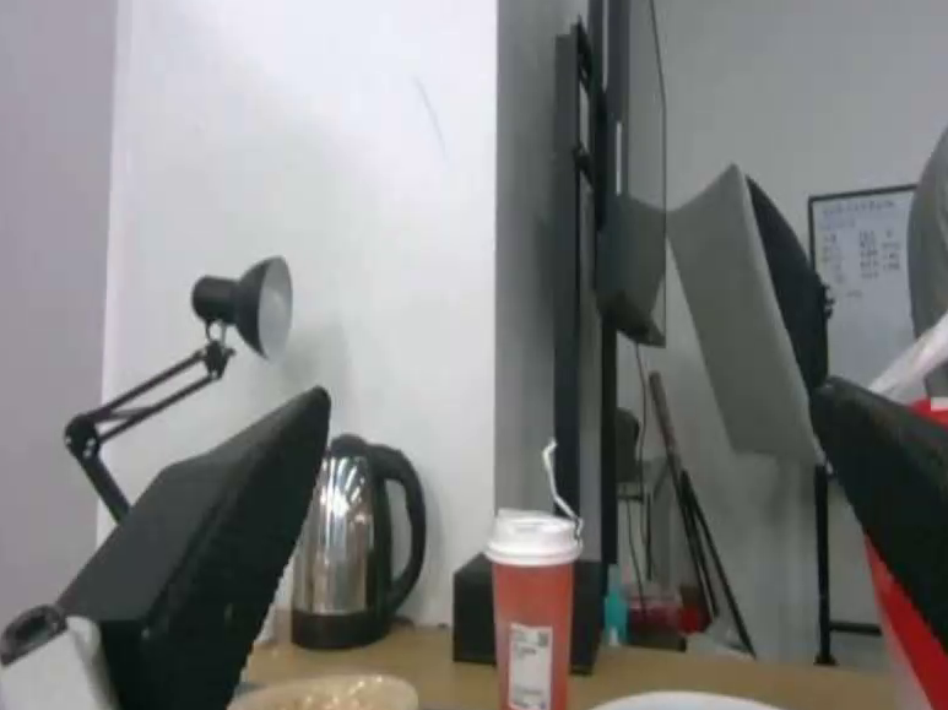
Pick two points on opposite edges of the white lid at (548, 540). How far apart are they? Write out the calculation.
Physical size ≈ 8.3 cm
Opposite edges: (492, 535), (580, 543)
Size in pixels = √((580 − 492)² + (543 − 535)²) = 88 px
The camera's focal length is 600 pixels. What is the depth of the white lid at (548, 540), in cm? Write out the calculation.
Depth = focal length × physical size ÷ size in pixels = 600 × 8.3 ÷ 88 = 56.6 cm
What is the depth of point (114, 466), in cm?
121.3
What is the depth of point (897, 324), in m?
2.49
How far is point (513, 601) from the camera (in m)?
0.54
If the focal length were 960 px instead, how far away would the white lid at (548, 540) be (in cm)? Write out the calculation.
Depth = focal length × physical size ÷ size in pixels = 960 × 8.3 ÷ 88 = 90.5 cm
